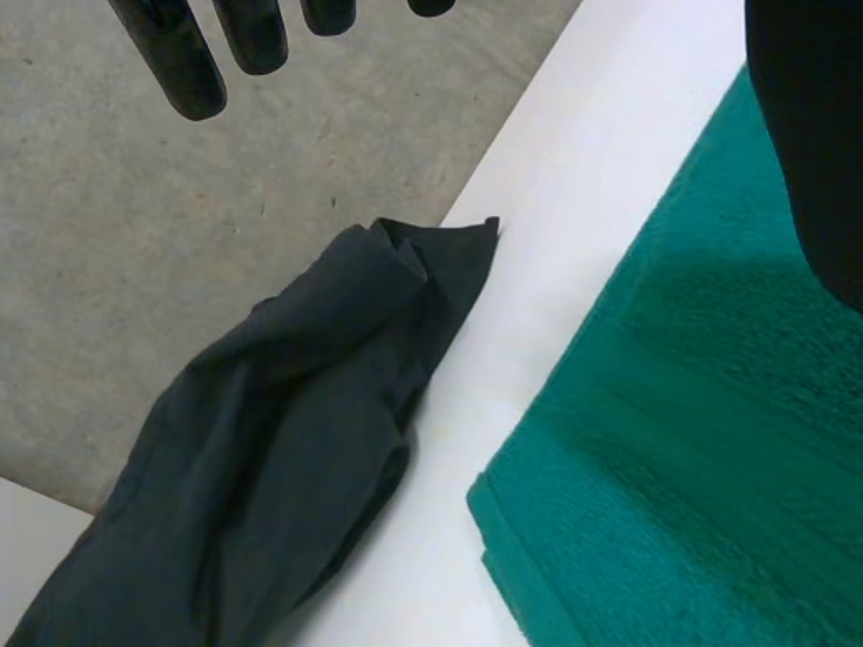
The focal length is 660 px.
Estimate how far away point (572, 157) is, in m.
0.439
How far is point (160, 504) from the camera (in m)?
0.364
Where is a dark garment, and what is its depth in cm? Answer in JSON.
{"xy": [271, 454], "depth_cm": 38.0}
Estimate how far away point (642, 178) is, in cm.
34.2
